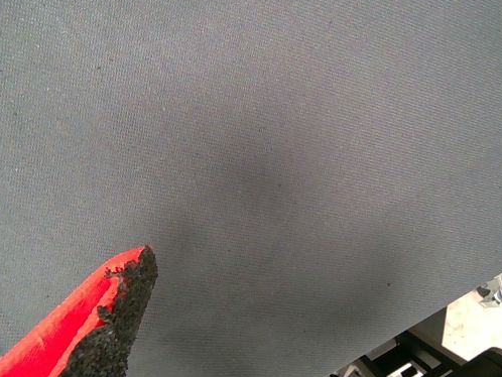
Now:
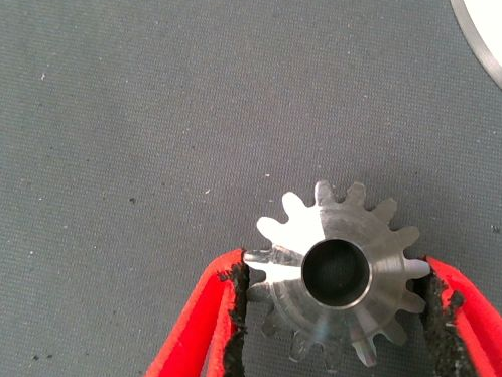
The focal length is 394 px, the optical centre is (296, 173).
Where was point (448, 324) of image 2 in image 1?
on the gripper
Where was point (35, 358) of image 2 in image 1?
out of view
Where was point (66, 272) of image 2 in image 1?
out of view
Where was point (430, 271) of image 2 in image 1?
on the gripper
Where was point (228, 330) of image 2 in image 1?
on the gripper
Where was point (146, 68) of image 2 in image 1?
out of view
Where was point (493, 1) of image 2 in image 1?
out of view
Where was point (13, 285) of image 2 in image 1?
out of view
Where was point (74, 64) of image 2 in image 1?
out of view
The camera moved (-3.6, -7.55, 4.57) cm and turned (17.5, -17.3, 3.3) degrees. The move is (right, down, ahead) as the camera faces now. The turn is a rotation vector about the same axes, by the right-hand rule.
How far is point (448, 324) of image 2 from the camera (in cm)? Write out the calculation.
In image 1: it moves with the camera, so can't triangulate
Depth by eye ≈ 7.6 cm
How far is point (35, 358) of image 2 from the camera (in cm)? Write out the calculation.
In image 1: out of view, so can't triangulate
Depth by eye ≈ 11.0 cm
